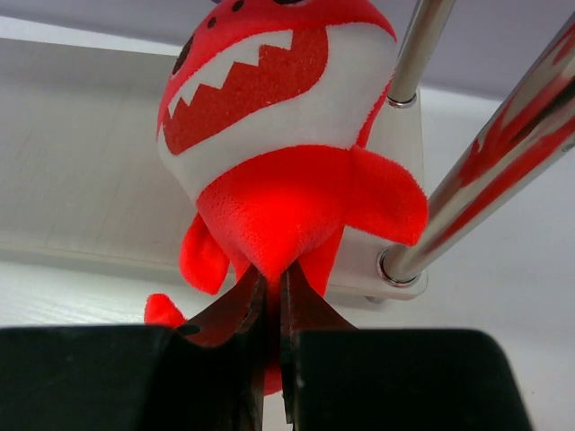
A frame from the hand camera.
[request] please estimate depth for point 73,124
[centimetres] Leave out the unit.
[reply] 29
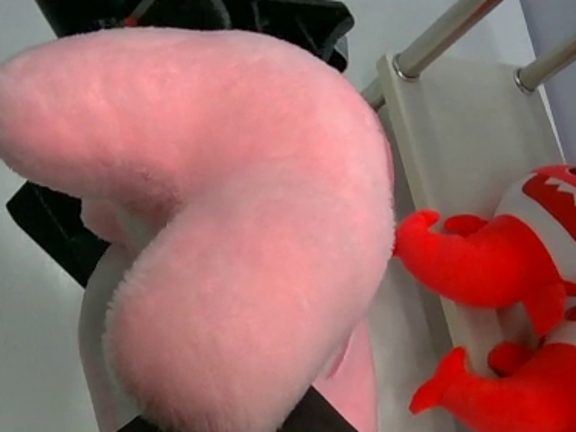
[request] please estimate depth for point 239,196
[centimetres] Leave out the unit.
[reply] 10
